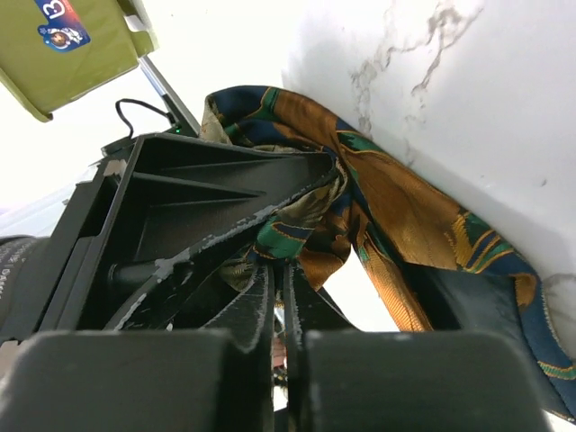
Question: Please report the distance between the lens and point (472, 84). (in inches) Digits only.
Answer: 3.0

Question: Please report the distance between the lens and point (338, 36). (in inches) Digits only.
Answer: 4.3

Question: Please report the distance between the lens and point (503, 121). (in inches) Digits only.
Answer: 3.0

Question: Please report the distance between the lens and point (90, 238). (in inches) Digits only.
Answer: 4.6

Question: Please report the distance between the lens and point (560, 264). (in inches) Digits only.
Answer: 3.2

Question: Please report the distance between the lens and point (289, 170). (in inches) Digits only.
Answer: 5.8

